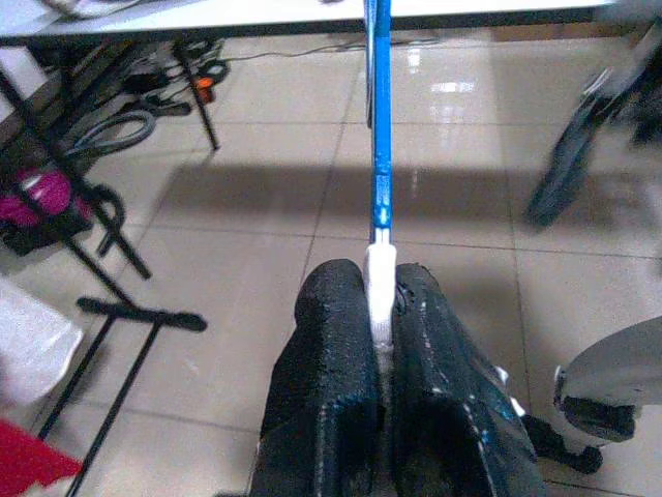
**What's the distance to the point at (608, 352) from the camera position? Report lengths in cm. Round it.**
52 cm

**what is distance between the point at (154, 334) and the point at (588, 439)
Report lengths in cm. Round it.**
97 cm

**Tell me the distance from the viewpoint to the point at (33, 420). Report lengths in cm. Round it.**
97 cm

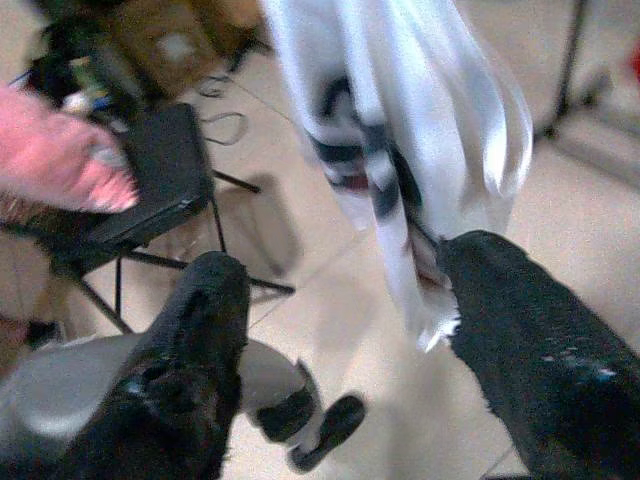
**What's the distance to the point at (20, 391) from the camera position? Report lengths in cm. Round it.**
29 cm

**what is distance between the point at (132, 171) and the point at (72, 194)
Report lengths in cm. Round it.**
14 cm

**Tell me the distance from the viewpoint to the point at (606, 179). Report lengths in cm. Round it.**
94 cm

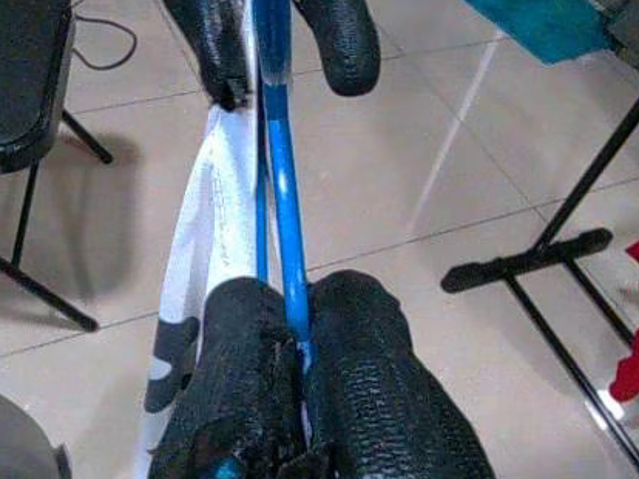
**What's the distance to the point at (96, 217) from the camera position? Report lengths in cm. Round it.**
114 cm

**what is distance between the point at (287, 159) and the point at (39, 76)
Report lengths in cm. Round it.**
85 cm

**Tell me the distance from the viewpoint to the point at (82, 342). Report lengths in cm. Round it.**
98 cm

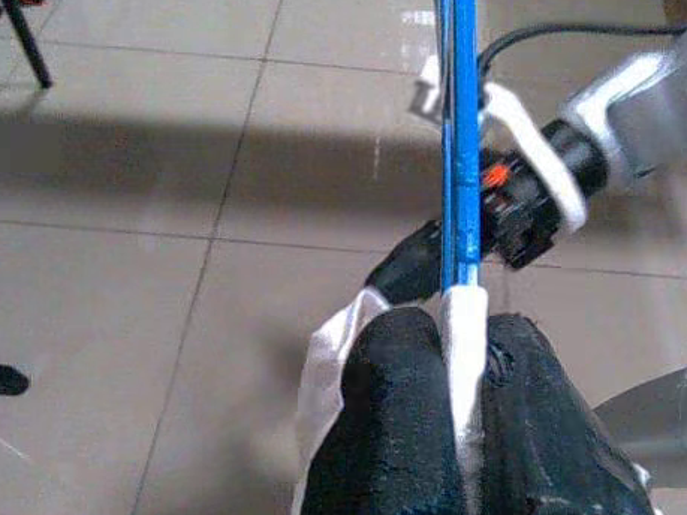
**What's the distance to the point at (509, 351) from the camera position? Report lengths in cm. Round it.**
8 cm

**what is distance between the point at (395, 327) and the point at (63, 485)
Report lengths in cm. Round it.**
99 cm

**Tell me the distance from the viewpoint to the point at (63, 485). Report lengths in cm. Round it.**
91 cm

